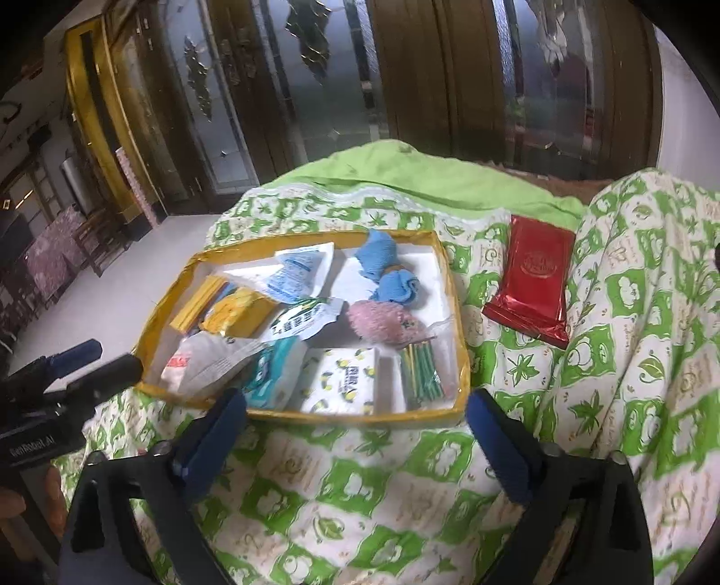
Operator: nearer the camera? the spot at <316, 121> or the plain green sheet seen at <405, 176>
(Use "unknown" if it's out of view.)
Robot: The plain green sheet seen at <405, 176>.
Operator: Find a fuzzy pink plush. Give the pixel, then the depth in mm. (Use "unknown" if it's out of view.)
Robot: <383, 322>, 206mm
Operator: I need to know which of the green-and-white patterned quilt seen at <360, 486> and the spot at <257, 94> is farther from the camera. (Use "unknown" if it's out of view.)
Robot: The spot at <257, 94>.
